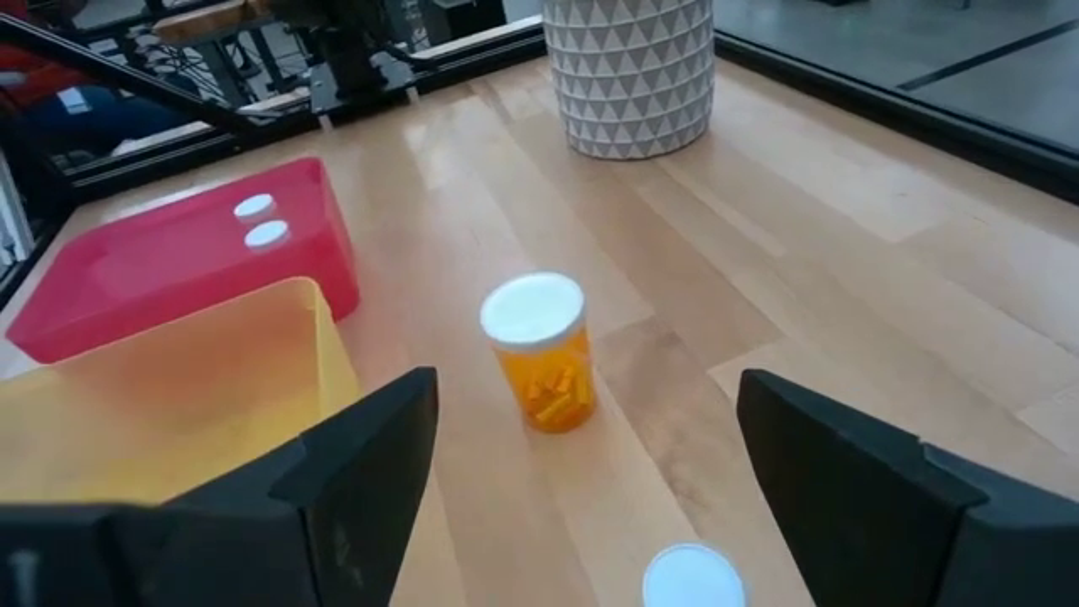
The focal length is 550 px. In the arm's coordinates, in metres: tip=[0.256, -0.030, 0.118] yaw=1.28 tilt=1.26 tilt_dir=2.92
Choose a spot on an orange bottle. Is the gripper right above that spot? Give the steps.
Orange bottle: at (543, 353)
Spot straight below the gripper: below the image
Gap right in the image ≈ -0.023 m
Gap up in the image ≈ 0.088 m
Image right, in the arm's axes = (cos(yaw), sin(yaw)) = (cos(1.28), sin(1.28)) = (0.287, 0.958)
Image up, in the arm's axes = (-sin(yaw), cos(yaw)) = (-0.958, 0.287)
Move = gap right × image right + gap up × image up = -0.023 × (0.287, 0.958) + 0.088 × (-0.958, 0.287) = (-0.091, 0.003) m
New position = tip + move = (0.256, -0.030) + (-0.091, 0.003) = (0.165, -0.027) m
Length of the move = √((-0.091)² + 0.003²) = 0.091 m
Lined up (within 0.02 m)? 0.091 ≥ 0.02, so no
